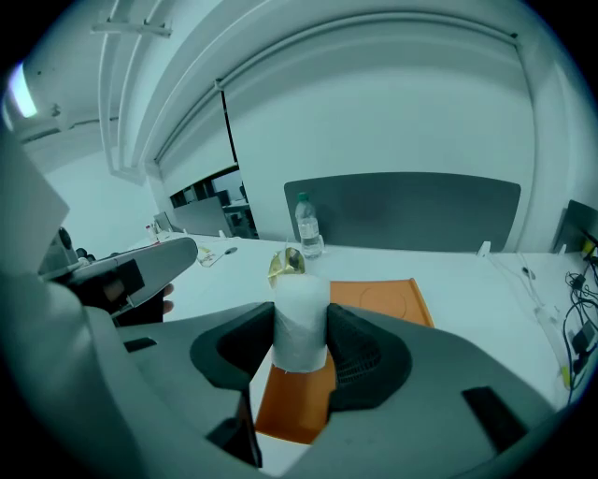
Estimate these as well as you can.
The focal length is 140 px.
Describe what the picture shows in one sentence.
A fisheye view shows a gripper holding a white cylindrical object above a white table with orange mats, a shiny gold object and a clear bottle with a green cap.

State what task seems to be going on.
The gripper is picking up or moving a white cylindrical object over the table.

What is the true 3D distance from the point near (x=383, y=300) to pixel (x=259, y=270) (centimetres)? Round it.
approx 40 cm

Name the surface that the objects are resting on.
A white table

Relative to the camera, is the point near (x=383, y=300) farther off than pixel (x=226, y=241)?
No.

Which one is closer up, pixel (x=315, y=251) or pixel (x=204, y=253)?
Pixel (x=315, y=251) is nearer the lens.

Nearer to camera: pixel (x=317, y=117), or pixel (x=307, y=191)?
Closer: pixel (x=307, y=191)

